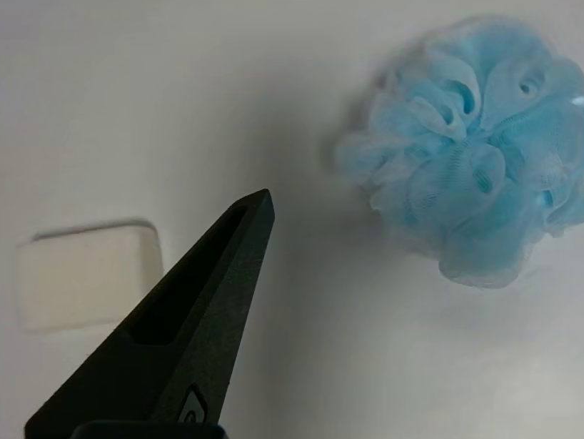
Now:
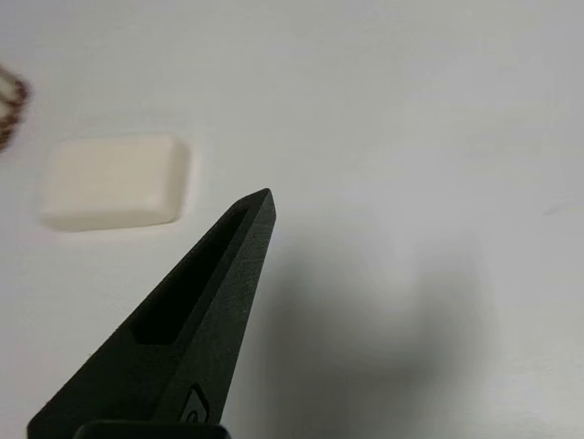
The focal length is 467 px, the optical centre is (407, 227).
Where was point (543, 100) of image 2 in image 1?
hidden
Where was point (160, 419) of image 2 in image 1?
on the gripper
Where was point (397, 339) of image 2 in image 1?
[386, 411]
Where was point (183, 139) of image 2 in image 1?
[148, 216]
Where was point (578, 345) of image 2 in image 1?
[548, 404]
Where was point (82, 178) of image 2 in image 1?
[59, 291]
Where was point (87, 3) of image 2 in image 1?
out of view
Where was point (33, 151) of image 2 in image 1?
out of view
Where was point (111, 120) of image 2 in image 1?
[68, 199]
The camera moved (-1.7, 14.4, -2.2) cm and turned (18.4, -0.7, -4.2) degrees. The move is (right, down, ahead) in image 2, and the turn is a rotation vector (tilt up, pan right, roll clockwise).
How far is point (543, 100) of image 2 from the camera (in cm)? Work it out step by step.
Same point in image 1: hidden, so can't triangulate
Estimated depth ≈ 34.6 cm
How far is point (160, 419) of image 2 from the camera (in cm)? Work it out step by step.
Same point in image 1: it moves with the camera, so can't triangulate
Estimated depth ≈ 6.9 cm
